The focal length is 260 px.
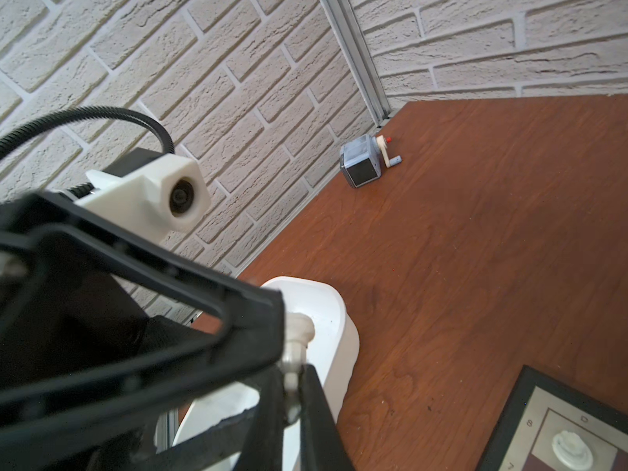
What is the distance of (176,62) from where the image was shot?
44.1 centimetres

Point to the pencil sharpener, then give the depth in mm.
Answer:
(364, 163), 473 mm

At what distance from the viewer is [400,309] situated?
1.064ft

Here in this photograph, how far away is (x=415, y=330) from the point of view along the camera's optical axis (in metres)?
0.30

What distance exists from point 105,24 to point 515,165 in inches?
24.58

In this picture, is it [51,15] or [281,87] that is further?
[281,87]

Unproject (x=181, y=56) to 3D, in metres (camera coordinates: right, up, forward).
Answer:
(-0.235, 0.296, 0.442)

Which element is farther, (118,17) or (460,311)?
(118,17)

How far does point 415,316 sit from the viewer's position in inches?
12.22

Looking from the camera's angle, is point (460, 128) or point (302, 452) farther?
point (460, 128)

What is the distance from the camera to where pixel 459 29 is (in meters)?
0.43

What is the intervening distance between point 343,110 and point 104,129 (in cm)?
49.3

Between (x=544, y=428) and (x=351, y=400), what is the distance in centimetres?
15.5

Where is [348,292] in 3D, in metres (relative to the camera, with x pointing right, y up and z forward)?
(0.045, -0.074, 0.379)

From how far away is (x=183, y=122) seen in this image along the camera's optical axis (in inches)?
18.76

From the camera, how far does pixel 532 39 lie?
37.6 centimetres

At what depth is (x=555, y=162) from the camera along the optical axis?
0.34 metres

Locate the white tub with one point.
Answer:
[337, 322]

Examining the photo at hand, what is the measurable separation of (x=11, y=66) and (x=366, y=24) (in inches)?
24.01
